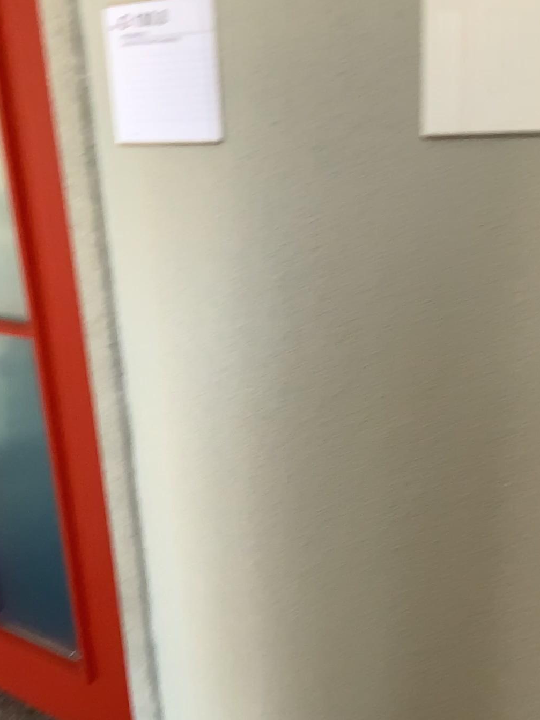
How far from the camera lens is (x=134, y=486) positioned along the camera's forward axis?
5.37ft

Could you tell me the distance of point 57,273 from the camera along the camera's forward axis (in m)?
1.69

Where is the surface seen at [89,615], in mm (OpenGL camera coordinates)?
(-415, -589, -1942)

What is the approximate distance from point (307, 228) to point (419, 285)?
191 mm

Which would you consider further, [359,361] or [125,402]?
[125,402]

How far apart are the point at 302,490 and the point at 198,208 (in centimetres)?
49

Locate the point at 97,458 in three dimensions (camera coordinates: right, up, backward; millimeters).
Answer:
(-335, -191, -1647)

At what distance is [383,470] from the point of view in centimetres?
132

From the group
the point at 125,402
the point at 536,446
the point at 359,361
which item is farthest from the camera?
the point at 125,402

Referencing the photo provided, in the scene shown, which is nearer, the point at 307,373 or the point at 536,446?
the point at 536,446

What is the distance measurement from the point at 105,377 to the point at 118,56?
0.56m

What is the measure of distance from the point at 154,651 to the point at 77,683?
0.43 meters

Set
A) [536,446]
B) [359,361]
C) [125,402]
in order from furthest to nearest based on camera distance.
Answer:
[125,402]
[359,361]
[536,446]

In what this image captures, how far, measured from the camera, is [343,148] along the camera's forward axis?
121cm

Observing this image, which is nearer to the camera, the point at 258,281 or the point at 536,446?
the point at 536,446

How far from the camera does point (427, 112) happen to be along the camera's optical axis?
1127mm

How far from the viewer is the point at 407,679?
1417 millimetres

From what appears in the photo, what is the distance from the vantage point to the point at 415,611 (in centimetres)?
137

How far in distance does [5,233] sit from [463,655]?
97.5 inches

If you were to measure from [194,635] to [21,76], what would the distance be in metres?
1.12

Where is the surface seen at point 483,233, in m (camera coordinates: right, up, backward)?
(0.28, 0.16, -1.14)

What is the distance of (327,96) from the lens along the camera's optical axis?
1.20m

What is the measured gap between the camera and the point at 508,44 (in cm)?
105
